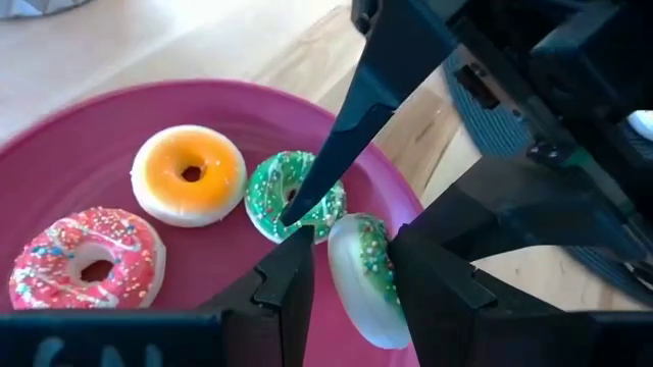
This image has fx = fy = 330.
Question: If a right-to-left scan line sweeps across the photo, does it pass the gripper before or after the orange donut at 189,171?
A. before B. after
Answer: A.

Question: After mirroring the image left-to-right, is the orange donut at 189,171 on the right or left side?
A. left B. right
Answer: B.

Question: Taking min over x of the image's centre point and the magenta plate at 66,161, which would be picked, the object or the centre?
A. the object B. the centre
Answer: A.

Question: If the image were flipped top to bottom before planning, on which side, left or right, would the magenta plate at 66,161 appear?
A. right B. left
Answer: B.

